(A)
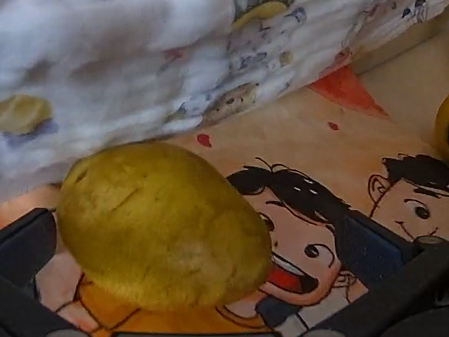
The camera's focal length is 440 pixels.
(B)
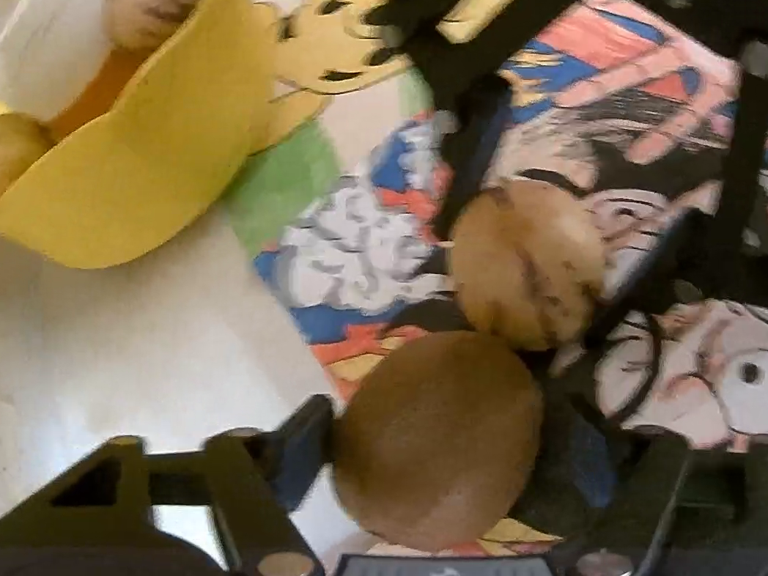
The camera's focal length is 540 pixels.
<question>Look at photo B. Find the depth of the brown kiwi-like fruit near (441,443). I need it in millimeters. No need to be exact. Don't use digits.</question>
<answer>one hundred twenty-six millimetres</answer>
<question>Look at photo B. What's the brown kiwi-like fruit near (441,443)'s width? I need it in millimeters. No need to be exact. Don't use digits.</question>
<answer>fifty-two millimetres</answer>
